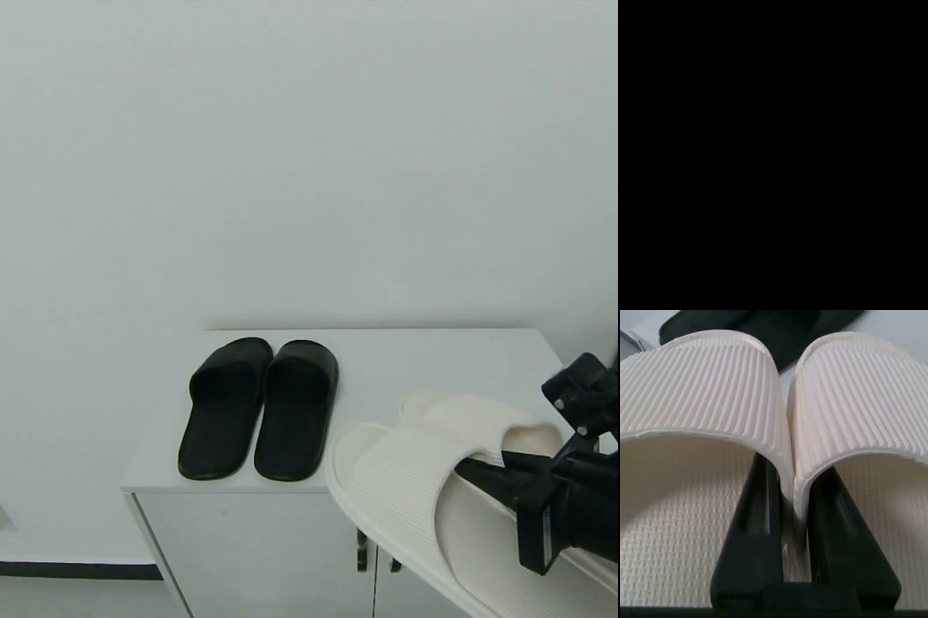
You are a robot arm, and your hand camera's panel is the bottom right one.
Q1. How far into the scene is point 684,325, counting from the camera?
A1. approximately 33.9 centimeters

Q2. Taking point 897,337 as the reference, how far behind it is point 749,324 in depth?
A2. approximately 5.3 centimeters

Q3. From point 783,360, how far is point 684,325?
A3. approximately 13.1 centimeters

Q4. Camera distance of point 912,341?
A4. approximately 30.6 centimeters

